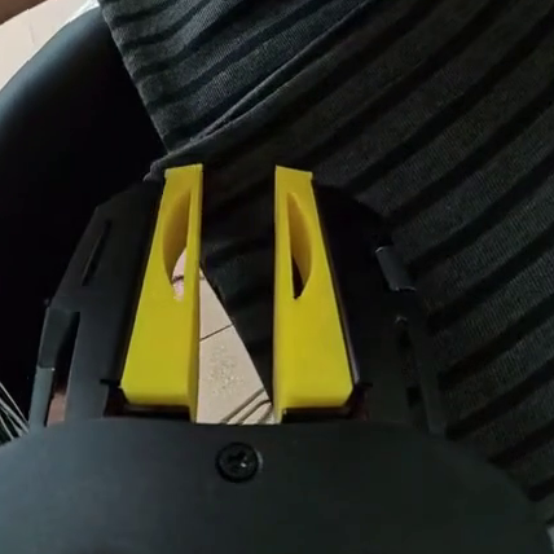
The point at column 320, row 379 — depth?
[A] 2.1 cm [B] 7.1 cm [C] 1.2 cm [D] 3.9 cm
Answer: [B] 7.1 cm
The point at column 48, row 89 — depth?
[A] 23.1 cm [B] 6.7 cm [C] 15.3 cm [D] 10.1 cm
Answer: [A] 23.1 cm
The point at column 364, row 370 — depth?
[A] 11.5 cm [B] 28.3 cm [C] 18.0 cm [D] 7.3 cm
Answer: [D] 7.3 cm
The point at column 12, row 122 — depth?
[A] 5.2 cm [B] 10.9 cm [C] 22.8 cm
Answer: [C] 22.8 cm
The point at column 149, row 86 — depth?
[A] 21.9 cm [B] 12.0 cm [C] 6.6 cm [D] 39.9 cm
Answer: [A] 21.9 cm
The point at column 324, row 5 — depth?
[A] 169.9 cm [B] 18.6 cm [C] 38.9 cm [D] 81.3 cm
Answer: [B] 18.6 cm
